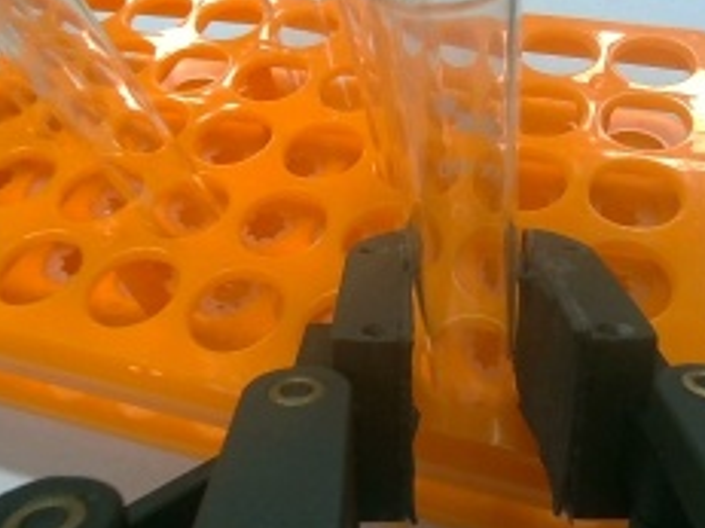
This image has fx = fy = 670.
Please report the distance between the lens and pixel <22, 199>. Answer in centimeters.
15.7 centimeters

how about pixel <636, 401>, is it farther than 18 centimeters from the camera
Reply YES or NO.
NO

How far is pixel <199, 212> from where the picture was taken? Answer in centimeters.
14.5 centimeters

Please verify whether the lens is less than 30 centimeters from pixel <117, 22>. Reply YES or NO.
YES

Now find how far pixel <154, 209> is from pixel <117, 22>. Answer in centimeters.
8.1 centimeters

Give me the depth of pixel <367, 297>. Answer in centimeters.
8.7 centimeters

